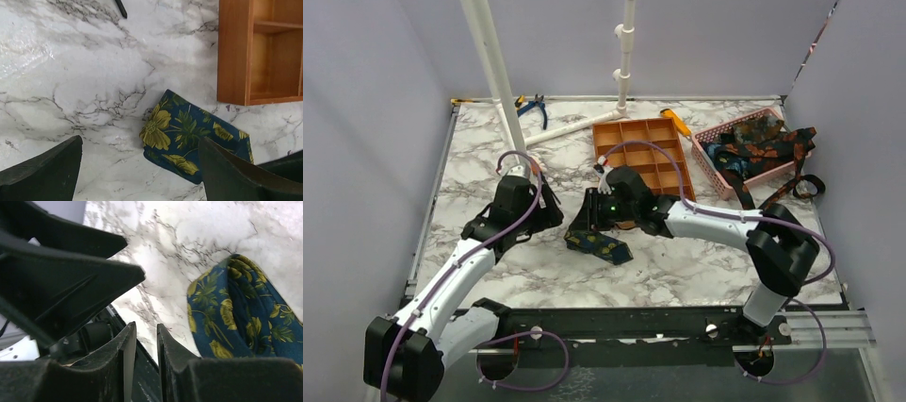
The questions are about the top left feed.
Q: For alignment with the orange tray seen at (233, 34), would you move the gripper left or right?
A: Right
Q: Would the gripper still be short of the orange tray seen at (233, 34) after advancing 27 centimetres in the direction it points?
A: No
